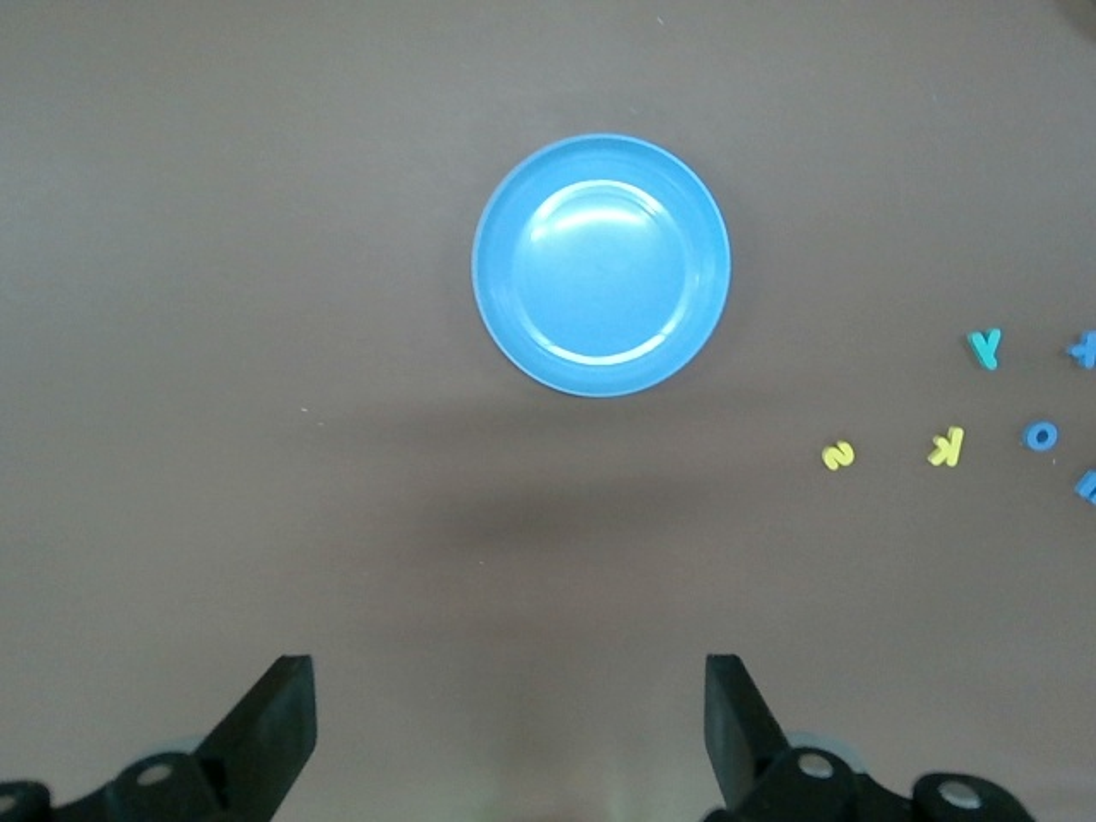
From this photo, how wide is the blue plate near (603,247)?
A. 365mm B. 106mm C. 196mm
C.

